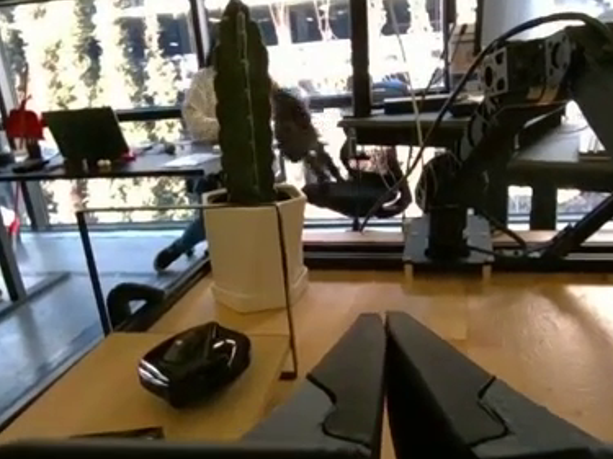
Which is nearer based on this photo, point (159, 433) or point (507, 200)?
point (159, 433)

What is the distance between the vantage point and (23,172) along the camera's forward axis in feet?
6.808

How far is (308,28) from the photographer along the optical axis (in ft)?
9.858

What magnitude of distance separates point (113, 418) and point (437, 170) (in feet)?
1.619

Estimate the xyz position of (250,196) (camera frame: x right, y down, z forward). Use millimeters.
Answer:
(-67, -39, 648)

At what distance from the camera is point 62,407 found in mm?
444

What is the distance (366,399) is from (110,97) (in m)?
3.576

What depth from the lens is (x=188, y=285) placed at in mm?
751

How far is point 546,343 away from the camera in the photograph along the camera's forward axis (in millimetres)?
543

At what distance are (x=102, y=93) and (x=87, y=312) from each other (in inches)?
59.06

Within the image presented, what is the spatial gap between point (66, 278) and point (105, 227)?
580 mm

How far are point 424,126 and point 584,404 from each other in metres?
0.804

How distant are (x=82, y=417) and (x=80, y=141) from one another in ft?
6.192

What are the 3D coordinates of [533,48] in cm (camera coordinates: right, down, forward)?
(19.2, -15.3, 44.1)

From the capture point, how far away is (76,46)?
328.6 centimetres

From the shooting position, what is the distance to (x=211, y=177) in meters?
1.796

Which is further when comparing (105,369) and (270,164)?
(270,164)

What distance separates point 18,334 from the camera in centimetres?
234.5

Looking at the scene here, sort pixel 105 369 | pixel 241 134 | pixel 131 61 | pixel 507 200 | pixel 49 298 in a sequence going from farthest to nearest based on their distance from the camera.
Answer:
pixel 131 61 → pixel 49 298 → pixel 507 200 → pixel 241 134 → pixel 105 369

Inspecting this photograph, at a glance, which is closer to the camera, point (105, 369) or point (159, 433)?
point (159, 433)

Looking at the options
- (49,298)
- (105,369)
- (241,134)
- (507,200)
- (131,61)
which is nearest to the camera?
(105,369)

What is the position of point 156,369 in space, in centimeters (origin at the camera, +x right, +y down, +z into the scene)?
(-12.0, 11.3, 42.5)

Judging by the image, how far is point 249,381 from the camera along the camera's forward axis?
0.452m
